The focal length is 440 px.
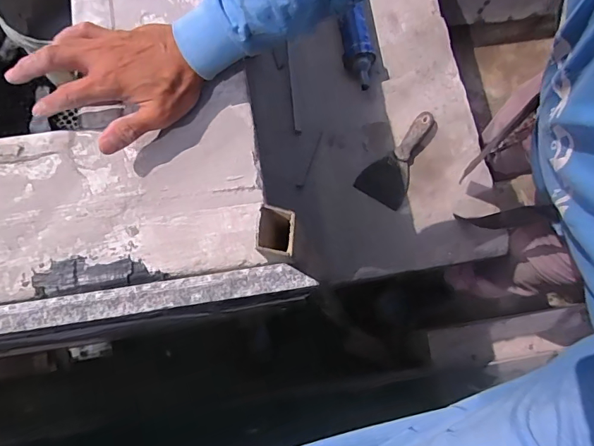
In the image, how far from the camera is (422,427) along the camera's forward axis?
0.767 ft

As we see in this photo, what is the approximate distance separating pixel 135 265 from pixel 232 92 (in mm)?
191

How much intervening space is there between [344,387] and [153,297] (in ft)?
2.917

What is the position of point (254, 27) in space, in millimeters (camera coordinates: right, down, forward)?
(-37, -169, 379)

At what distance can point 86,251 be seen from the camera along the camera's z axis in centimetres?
39.0

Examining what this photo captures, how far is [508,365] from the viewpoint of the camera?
43.03 inches

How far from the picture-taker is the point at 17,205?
39.6 centimetres

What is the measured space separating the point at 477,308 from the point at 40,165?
1.278m

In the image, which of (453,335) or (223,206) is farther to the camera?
(453,335)

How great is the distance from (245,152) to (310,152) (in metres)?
0.439

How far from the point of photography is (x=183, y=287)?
0.923 feet

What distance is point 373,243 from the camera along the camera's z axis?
812mm

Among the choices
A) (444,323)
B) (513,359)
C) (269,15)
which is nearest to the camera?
(269,15)

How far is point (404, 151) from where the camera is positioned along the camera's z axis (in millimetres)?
843

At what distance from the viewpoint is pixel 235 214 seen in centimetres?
40.6

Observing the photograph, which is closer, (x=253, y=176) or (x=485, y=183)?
(x=253, y=176)

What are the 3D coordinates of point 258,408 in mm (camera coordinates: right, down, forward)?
(-88, 422, 1003)

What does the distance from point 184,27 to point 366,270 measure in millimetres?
531

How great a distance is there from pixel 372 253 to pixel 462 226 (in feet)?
0.597

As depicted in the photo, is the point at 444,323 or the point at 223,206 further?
the point at 444,323

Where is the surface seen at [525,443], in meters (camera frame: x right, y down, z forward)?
(0.093, 0.090, 0.180)

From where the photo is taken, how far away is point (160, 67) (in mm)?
386

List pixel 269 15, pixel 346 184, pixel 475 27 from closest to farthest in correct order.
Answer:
pixel 269 15 < pixel 346 184 < pixel 475 27
